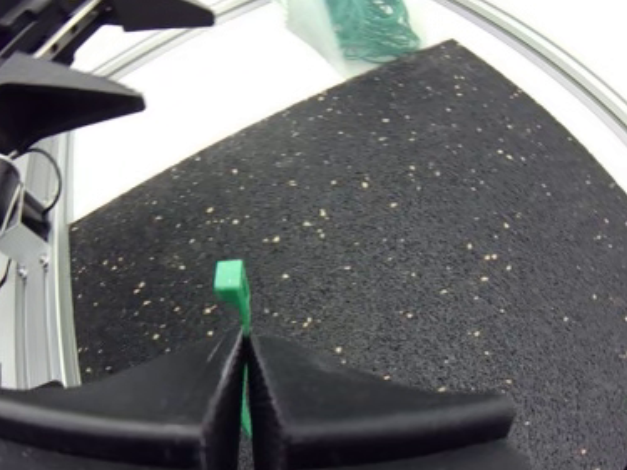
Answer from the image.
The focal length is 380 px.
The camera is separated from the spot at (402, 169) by 14.5 in.
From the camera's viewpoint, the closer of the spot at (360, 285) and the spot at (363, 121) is the spot at (360, 285).
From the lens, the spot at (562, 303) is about 10.6 in away.
